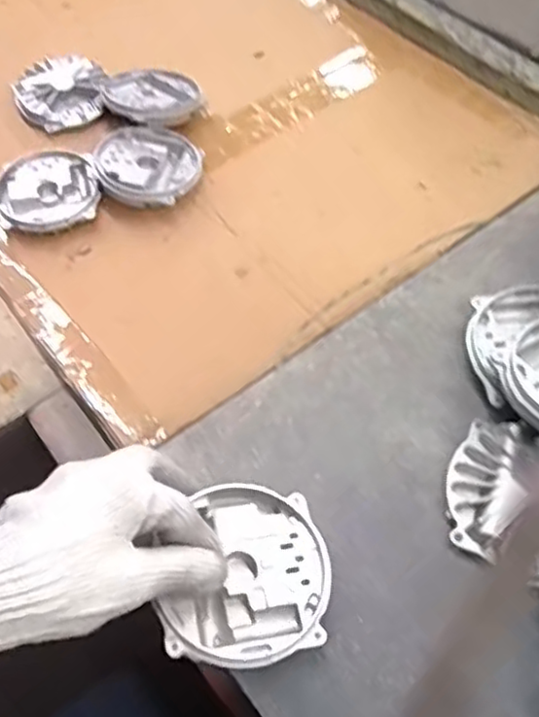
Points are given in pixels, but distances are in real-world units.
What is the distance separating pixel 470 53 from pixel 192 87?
322 millimetres

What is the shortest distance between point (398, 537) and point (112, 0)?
82.4cm

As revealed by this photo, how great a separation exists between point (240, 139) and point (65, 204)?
208 millimetres

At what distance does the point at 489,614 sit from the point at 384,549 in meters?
0.175

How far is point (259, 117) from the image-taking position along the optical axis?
794 millimetres

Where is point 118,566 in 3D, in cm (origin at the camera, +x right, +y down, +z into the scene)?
(-7.8, 10.8, 34.8)

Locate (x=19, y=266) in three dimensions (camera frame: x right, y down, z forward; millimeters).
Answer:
(-248, -92, 670)

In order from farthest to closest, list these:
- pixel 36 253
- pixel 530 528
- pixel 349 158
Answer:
1. pixel 349 158
2. pixel 36 253
3. pixel 530 528

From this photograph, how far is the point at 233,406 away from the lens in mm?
513

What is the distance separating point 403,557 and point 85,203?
46.7 cm

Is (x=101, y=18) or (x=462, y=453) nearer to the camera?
(x=462, y=453)

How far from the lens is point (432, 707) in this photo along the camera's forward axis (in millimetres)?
280

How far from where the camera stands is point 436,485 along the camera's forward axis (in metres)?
0.477

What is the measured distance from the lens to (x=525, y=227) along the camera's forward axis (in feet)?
2.023

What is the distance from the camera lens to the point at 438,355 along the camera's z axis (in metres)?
0.540

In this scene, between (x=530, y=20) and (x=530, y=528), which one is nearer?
(x=530, y=528)

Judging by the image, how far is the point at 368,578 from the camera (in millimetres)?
447

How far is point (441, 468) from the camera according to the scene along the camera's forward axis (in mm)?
485

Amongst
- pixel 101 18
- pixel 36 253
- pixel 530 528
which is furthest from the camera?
pixel 101 18

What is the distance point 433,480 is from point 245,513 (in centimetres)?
13.2

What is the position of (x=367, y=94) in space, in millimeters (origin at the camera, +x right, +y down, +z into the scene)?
(112, -307, 826)

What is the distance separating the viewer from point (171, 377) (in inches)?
23.65

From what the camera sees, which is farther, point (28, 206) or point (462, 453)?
point (28, 206)
